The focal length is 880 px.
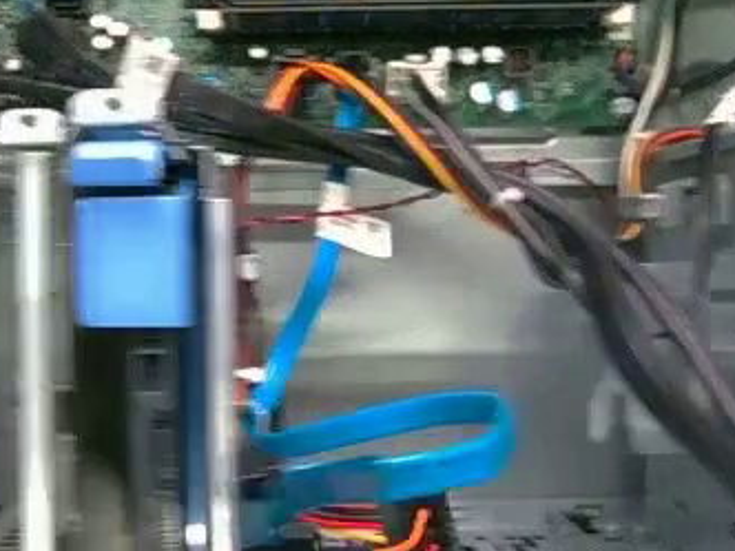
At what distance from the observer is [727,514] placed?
0.287m

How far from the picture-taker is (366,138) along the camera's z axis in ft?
0.891

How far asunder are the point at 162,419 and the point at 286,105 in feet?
0.462

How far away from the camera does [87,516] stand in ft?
0.585

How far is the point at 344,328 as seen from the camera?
0.338 m

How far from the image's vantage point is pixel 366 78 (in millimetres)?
289

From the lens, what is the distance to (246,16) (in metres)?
0.291

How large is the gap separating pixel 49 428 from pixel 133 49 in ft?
0.367

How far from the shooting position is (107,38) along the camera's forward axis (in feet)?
0.980

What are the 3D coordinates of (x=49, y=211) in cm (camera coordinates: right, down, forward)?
(-6.6, -1.3, 17.5)

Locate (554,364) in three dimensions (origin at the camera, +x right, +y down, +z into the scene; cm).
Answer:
(7.0, 3.3, 34.8)

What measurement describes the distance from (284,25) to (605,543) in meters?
0.215

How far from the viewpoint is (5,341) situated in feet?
1.043

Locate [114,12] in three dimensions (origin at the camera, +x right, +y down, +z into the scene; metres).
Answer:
(-0.091, -0.095, 0.305)

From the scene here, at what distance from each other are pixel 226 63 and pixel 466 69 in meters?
0.085

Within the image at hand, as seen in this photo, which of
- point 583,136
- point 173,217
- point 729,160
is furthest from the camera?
point 583,136

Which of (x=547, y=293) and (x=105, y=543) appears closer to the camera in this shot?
(x=105, y=543)

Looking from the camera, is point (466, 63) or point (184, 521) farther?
point (466, 63)

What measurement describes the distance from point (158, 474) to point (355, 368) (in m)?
0.164

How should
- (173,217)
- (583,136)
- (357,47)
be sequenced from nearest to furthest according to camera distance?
(173,217) → (357,47) → (583,136)

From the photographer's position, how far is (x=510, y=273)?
13.60 inches

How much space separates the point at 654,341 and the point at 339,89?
12.2 centimetres

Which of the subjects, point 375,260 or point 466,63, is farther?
point 375,260
